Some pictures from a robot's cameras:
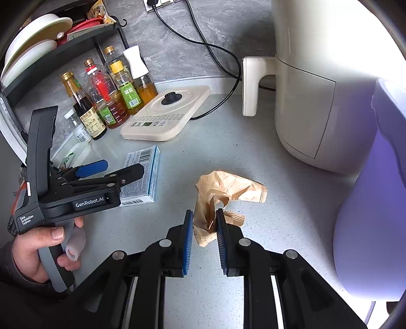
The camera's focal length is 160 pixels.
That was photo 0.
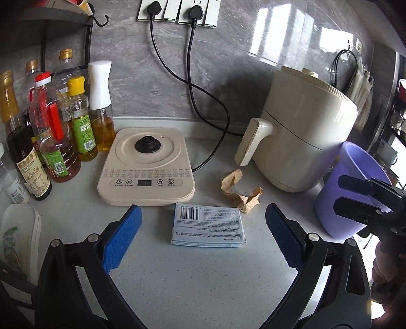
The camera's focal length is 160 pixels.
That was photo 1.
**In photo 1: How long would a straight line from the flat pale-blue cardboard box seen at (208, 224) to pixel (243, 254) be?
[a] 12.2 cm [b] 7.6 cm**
[b] 7.6 cm

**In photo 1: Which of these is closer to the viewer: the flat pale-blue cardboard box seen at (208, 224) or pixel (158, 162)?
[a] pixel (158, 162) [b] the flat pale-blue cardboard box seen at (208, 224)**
[b] the flat pale-blue cardboard box seen at (208, 224)

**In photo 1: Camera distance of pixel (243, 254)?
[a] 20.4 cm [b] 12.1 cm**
[a] 20.4 cm

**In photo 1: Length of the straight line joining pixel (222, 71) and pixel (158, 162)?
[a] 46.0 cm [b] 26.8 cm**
[b] 26.8 cm

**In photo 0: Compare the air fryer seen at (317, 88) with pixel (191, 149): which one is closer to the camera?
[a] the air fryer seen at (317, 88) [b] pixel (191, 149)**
[a] the air fryer seen at (317, 88)

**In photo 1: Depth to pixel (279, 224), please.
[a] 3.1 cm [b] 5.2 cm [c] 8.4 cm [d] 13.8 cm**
[c] 8.4 cm

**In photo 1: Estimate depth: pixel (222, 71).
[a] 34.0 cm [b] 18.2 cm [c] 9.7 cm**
[a] 34.0 cm

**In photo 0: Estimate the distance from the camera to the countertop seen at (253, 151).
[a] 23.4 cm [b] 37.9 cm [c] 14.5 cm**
[a] 23.4 cm

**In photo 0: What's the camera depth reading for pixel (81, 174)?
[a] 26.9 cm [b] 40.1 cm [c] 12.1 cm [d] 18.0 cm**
[d] 18.0 cm

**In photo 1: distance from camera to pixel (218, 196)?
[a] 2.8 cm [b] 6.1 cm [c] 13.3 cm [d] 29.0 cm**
[d] 29.0 cm

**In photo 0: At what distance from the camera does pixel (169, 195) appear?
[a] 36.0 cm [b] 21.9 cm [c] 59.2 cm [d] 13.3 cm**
[b] 21.9 cm

